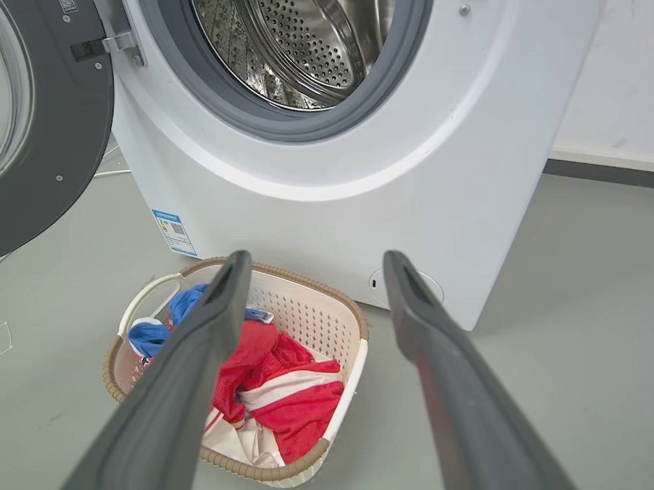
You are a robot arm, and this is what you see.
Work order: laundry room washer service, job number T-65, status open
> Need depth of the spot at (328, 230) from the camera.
Around 506 mm.
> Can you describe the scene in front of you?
A white front-loading washing machine stands on a grey floor with its round door swung open to the left. In front of it is a pale basket with a brown rim, holding red, white and blue clothes. My two gripper fingers reach into the view from the bottom.
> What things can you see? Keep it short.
Washing machine, basket, clothes, gripper fingers
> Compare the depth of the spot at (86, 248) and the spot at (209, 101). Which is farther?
Looks like the spot at (86, 248).
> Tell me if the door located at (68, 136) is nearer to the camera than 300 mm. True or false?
false
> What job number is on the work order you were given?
The job number is T-65.
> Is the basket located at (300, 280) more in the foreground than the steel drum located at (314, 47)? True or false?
true
